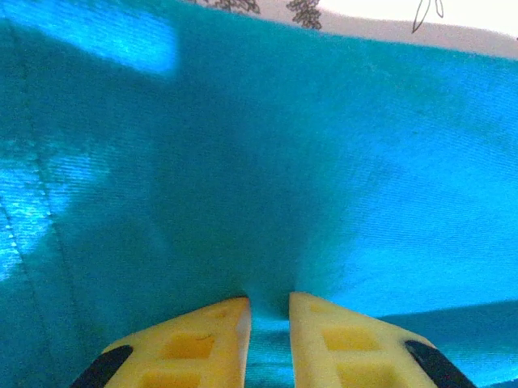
[request] The gripper tips — how far from the cloth at pixel (283, 162)? Round it.
[reply] Approximately 4cm.
